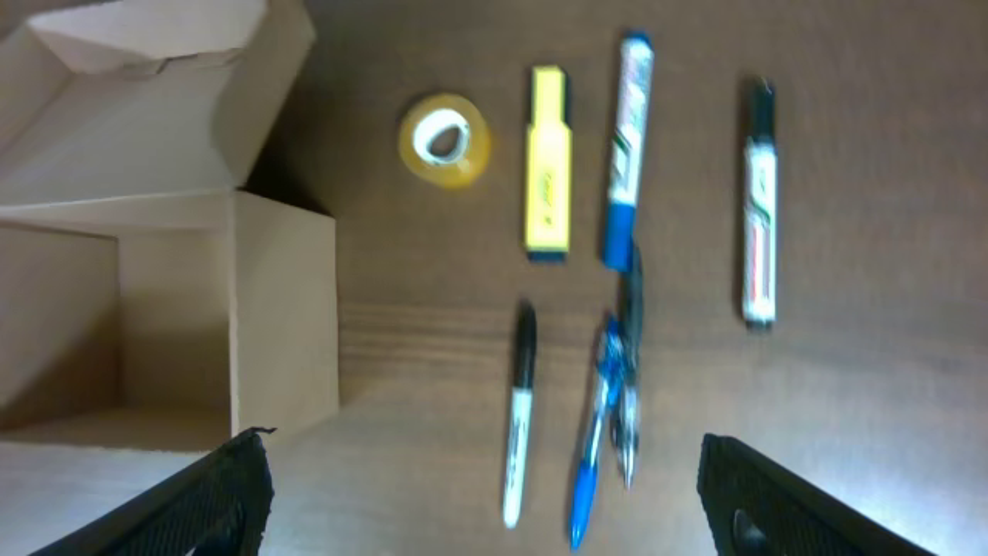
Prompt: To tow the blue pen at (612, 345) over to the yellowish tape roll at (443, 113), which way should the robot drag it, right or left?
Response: Left.

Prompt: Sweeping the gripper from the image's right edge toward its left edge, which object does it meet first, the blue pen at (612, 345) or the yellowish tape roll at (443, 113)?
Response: The blue pen.

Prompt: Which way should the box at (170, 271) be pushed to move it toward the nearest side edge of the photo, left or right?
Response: Left.

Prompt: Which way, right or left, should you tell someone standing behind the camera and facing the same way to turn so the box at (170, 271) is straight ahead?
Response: Left.

